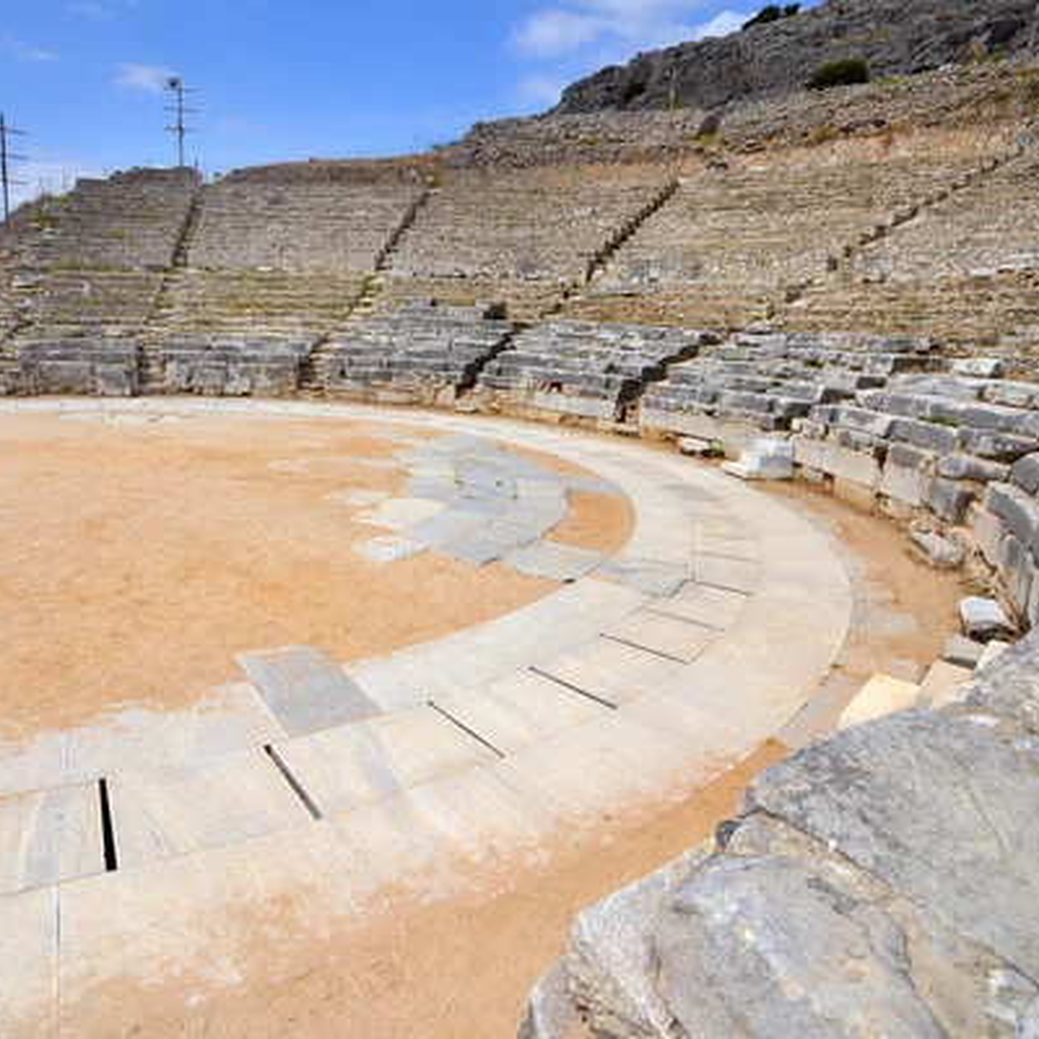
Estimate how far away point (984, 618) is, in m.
4.262
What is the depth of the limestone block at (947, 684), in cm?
347.8
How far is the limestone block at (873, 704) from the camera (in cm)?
331.1
